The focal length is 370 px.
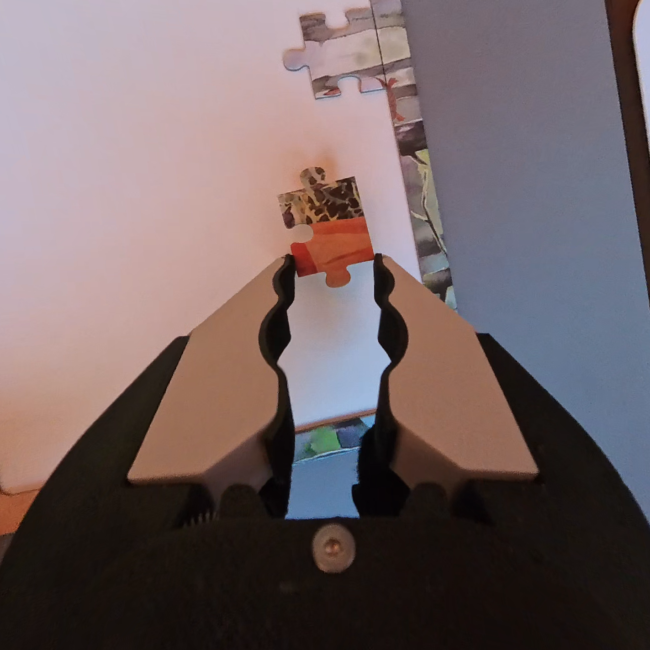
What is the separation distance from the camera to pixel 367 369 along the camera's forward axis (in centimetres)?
16.4

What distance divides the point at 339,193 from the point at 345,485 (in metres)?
0.126

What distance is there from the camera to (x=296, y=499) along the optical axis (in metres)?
0.169

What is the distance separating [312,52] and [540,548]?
17.8 centimetres

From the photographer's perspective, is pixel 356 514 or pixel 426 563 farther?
pixel 356 514

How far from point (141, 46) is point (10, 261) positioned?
102mm

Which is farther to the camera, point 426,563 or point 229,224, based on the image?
point 229,224

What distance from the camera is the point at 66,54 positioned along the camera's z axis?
0.143 m

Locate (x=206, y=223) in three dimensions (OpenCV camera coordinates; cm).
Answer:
(-4.9, -4.3, 15.3)

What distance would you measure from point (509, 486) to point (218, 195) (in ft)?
0.468

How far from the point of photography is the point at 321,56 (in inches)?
5.78

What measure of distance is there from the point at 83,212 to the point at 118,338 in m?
0.053

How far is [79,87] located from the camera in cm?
14.4

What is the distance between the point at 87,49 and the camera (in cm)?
14.3

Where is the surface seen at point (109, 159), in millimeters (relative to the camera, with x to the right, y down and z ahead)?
(-88, -68, 148)

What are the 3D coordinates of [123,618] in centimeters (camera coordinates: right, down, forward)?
(-2.4, 3.5, 4.8)

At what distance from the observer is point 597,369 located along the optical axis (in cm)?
16.9

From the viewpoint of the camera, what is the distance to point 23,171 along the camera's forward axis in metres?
0.148

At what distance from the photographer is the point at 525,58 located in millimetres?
151

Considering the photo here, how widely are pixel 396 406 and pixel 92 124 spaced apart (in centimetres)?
16.2
